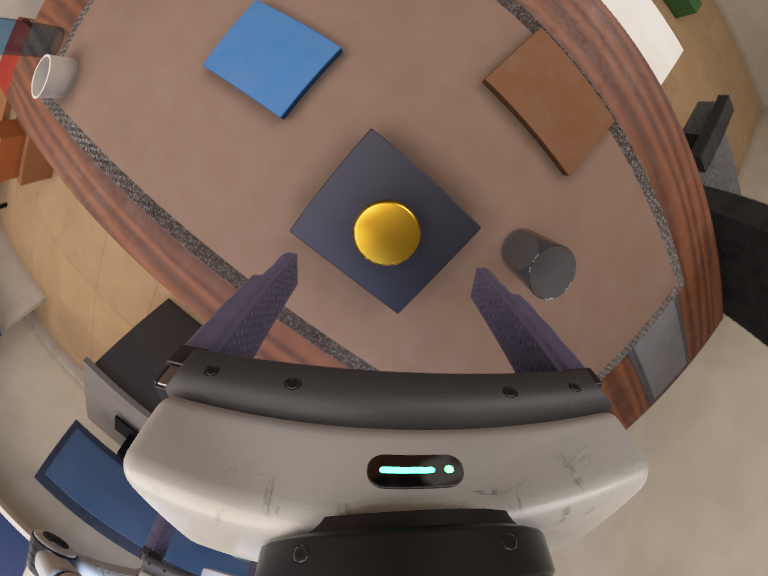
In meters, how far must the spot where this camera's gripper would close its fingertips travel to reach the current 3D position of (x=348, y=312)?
0.241

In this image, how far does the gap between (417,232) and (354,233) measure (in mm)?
64

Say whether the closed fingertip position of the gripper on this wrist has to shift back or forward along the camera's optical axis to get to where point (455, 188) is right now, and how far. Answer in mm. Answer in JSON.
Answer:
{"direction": "forward", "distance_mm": 159}

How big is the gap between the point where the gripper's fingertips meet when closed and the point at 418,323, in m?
0.254

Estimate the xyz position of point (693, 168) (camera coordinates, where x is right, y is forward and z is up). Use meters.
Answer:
(0.668, 0.337, 0.258)

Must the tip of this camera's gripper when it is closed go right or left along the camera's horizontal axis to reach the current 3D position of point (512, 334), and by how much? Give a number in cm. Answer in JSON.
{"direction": "right", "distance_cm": 6.5}

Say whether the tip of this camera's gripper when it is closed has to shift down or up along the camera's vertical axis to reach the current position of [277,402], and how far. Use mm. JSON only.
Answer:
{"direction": "down", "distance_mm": 36}

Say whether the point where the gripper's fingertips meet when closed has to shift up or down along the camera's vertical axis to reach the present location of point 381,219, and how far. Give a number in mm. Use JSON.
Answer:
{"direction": "up", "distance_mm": 60}

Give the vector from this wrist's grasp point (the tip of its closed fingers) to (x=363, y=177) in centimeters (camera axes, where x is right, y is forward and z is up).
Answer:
(-2.4, 9.5, 11.1)

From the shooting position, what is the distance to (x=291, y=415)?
6.1 centimetres

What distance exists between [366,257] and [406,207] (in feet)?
0.217

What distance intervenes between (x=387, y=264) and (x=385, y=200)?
0.067 meters

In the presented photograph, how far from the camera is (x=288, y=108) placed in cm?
30.6

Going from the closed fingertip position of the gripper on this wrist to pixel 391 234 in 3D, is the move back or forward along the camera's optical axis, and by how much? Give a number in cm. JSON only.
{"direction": "forward", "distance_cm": 8.6}

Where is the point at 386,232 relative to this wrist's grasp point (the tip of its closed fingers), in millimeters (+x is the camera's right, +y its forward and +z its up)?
(1, 85, 47)

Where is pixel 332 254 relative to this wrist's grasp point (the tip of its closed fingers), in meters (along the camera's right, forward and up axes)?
(-0.062, 0.130, 0.030)

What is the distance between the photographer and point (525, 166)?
352mm

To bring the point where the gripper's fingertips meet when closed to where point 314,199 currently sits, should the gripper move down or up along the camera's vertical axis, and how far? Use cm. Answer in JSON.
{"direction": "up", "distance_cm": 9.0}

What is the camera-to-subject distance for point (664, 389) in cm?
59.2

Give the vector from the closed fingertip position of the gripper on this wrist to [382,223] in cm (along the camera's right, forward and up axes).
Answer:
(-0.4, 8.2, 5.6)
